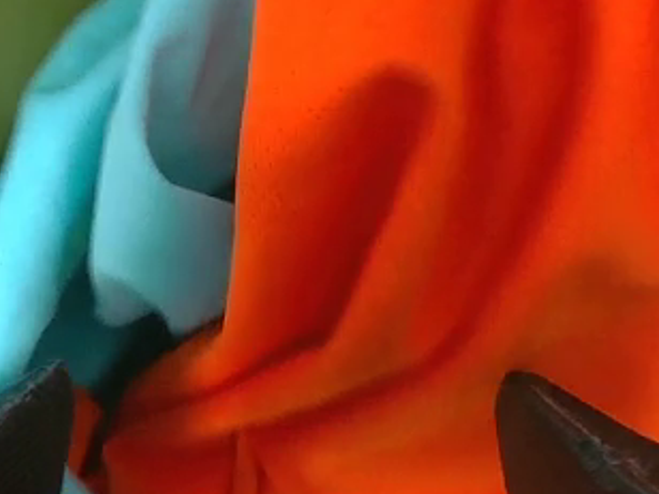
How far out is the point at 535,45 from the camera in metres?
0.12

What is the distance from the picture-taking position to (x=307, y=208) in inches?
5.00

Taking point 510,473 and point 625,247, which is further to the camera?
point 510,473

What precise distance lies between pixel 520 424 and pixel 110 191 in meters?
0.08

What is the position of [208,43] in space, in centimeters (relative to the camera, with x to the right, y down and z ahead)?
(-1.8, -3.1, 12.9)

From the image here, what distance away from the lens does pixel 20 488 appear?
0.395ft

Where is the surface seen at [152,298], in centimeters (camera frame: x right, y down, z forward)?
(-3.0, 0.9, 14.1)

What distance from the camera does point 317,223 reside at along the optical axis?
12.9 centimetres

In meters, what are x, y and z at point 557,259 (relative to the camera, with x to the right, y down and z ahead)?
(0.033, 0.002, 0.123)

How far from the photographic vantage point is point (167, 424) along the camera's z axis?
6.34 inches

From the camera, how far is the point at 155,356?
167mm

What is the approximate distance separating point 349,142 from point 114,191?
0.04m

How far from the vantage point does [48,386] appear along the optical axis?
137 millimetres

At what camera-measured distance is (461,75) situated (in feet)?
0.39

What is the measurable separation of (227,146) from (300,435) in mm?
57

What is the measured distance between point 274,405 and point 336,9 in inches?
2.64

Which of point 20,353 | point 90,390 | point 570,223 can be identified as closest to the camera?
point 570,223

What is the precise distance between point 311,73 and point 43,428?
7.1 cm

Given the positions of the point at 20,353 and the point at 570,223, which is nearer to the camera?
the point at 570,223

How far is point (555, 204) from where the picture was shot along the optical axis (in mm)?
121

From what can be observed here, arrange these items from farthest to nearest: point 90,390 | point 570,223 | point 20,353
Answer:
point 90,390 > point 20,353 > point 570,223

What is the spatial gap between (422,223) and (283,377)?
0.04m
